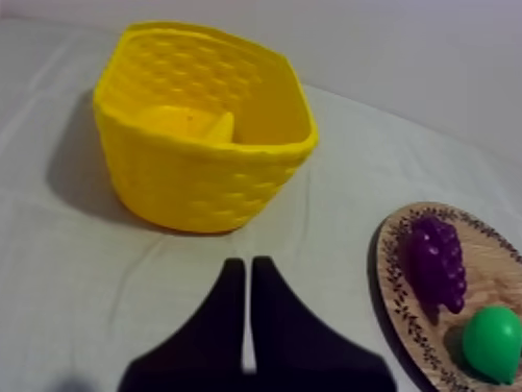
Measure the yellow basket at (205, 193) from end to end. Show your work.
Actual size ≈ 18.3 cm
Endpoints: (95, 89), (296, 170)
Apparent size = √((296 − 95)² + (170 − 89)²) = 217 px
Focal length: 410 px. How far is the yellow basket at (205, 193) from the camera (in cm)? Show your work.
Distance from the camera = focal length × actual size ÷ apparent size = 410 × 18.3 ÷ 217 = 34.6 cm
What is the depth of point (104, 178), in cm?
39.8
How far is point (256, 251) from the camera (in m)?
0.387
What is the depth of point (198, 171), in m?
0.306
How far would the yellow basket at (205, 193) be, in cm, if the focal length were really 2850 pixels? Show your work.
Distance from the camera = focal length × actual size ÷ apparent size = 2850 × 18.3 ÷ 217 = 240.3 cm
